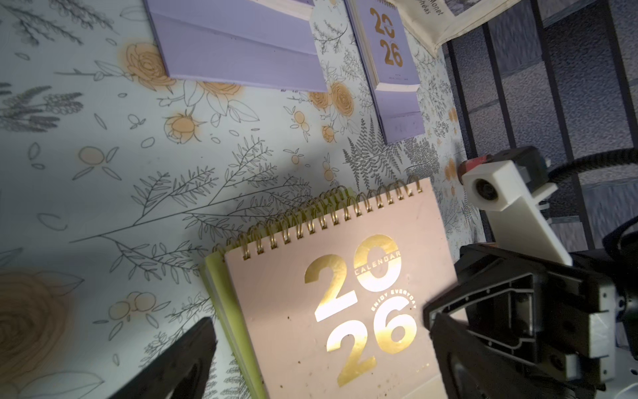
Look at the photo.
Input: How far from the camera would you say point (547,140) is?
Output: Around 54.0 centimeters
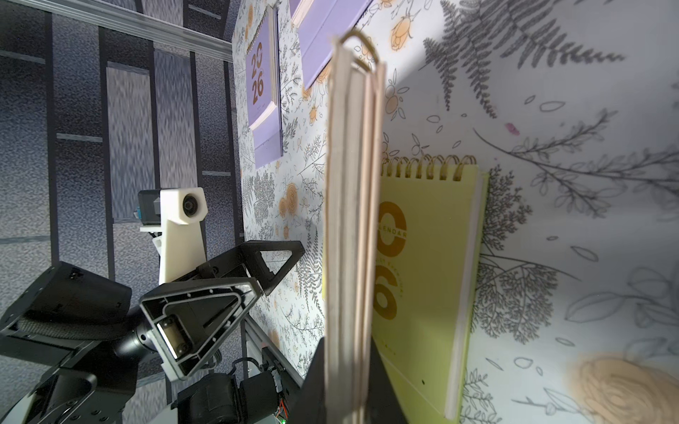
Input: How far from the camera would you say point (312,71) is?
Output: Around 27.0 centimeters
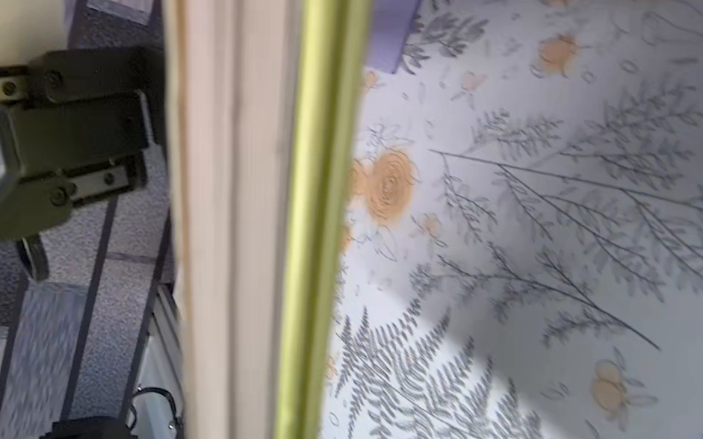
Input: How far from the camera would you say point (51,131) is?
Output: Around 18.6 centimeters
